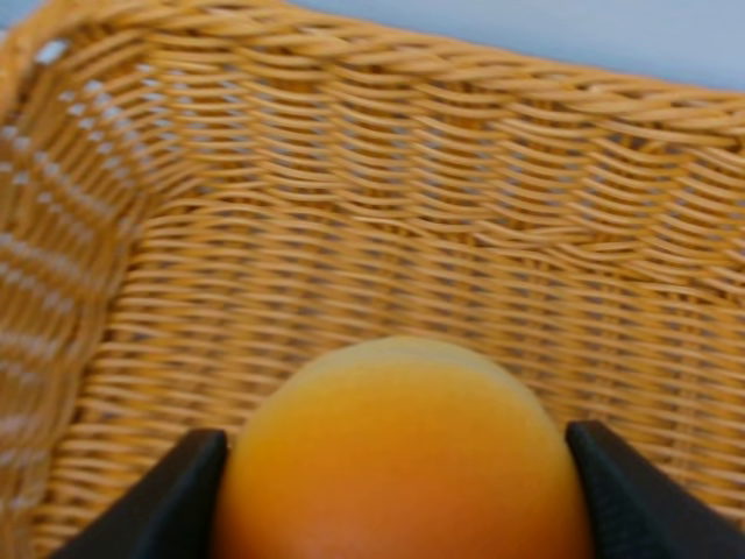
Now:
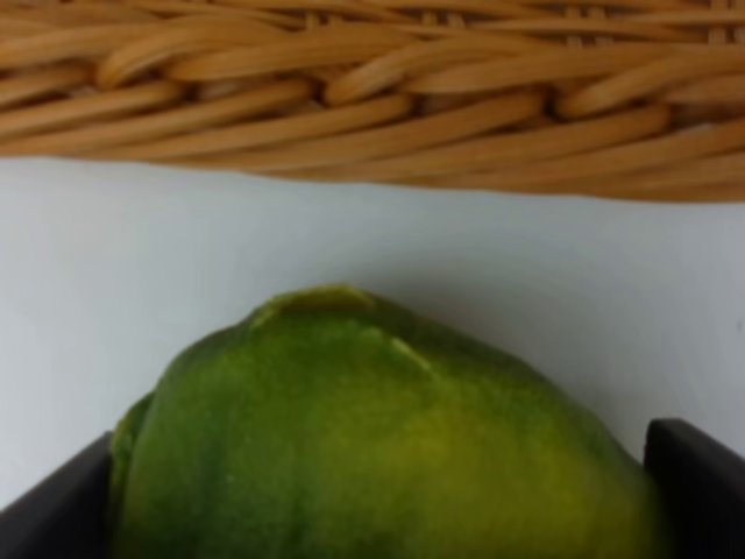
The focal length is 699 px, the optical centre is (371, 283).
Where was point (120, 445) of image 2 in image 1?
on the gripper
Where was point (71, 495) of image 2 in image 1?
on the gripper
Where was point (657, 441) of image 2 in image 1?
on the gripper
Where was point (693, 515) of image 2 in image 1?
on the gripper
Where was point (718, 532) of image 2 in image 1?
on the gripper
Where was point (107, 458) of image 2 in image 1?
on the gripper
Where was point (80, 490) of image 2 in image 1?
on the gripper
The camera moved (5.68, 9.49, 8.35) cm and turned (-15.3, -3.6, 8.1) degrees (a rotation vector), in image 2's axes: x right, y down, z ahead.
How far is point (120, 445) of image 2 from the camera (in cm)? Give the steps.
Same point in image 1: it moves with the camera, so can't triangulate
Depth ≈ 10.6 cm
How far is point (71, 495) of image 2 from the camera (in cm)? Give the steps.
Same point in image 1: it moves with the camera, so can't triangulate
Depth ≈ 9.6 cm
